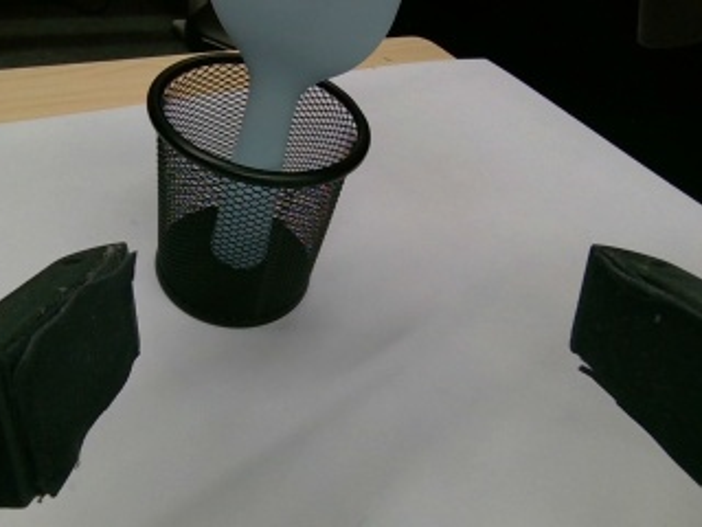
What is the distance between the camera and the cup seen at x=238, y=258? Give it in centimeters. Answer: Somewhere near 20.1 centimeters.
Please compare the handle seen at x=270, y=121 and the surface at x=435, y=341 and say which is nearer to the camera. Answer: The nearer one is the handle seen at x=270, y=121.
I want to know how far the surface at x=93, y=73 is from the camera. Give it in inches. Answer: About 14.7 inches.
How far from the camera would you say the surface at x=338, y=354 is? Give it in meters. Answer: 0.242 meters or so.
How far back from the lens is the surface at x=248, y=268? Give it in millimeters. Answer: I'd estimate 207 millimeters.
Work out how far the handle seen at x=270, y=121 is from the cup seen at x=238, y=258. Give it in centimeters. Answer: About 5.8 centimeters.
